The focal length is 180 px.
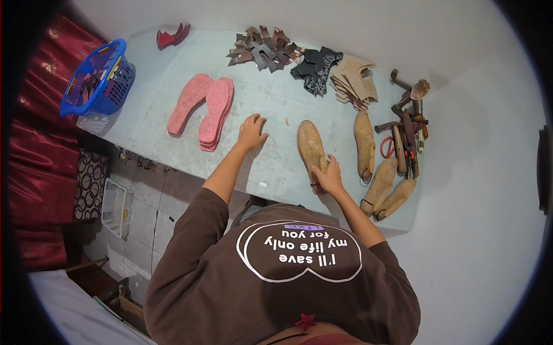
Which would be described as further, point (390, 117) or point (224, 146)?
point (390, 117)

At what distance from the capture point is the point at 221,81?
0.566m

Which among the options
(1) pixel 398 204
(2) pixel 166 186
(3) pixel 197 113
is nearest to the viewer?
(1) pixel 398 204

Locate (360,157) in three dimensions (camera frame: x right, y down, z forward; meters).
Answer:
(0.276, -0.046, 0.569)

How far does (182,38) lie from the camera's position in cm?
59.7

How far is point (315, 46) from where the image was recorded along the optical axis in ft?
2.073

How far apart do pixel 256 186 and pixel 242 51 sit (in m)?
0.575

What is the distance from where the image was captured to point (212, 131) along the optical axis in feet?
1.745

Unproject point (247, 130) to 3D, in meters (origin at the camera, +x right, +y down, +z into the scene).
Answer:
(-0.103, -0.124, 0.531)

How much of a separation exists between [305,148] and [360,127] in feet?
0.735

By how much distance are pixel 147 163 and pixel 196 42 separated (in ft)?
3.012

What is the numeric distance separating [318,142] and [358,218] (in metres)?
0.263

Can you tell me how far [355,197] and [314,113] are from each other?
0.329 meters

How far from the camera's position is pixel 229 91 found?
56.3 centimetres

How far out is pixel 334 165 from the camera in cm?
50.3

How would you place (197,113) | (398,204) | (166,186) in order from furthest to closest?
(166,186) > (197,113) > (398,204)

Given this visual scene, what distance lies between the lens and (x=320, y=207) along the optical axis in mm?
560

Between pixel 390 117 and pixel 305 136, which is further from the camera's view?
pixel 390 117

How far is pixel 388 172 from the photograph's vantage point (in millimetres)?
552

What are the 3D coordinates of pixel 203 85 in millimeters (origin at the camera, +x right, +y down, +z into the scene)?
(-287, -318, 561)

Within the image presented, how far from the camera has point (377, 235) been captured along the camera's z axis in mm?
366

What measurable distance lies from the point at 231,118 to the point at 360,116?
467 millimetres
